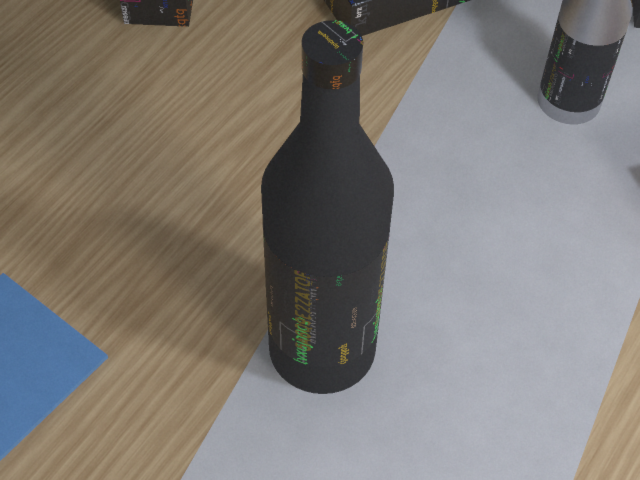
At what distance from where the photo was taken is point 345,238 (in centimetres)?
60.3

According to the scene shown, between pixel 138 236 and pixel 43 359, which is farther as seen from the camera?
pixel 138 236

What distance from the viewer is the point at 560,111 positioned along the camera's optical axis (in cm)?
89.0

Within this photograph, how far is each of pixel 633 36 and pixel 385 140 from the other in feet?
0.824

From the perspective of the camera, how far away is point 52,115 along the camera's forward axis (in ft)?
2.940

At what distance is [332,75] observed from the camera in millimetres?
527

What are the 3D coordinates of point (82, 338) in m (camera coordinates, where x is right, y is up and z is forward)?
(-0.168, -0.070, 0.773)

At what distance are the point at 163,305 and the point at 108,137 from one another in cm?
16.7

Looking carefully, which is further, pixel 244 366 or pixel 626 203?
pixel 626 203

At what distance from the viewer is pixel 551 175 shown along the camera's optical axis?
868mm

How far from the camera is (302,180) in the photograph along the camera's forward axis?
58.7 centimetres

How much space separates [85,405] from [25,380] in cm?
4.6

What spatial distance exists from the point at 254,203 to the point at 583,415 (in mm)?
292

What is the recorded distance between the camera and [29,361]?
0.763 metres

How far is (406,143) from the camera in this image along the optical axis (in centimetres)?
88.4

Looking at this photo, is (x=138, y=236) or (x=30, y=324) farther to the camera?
(x=138, y=236)

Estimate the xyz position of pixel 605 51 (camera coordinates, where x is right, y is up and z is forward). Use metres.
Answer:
(0.216, 0.143, 0.830)

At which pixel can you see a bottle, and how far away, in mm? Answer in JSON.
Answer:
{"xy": [326, 224], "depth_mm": 597}
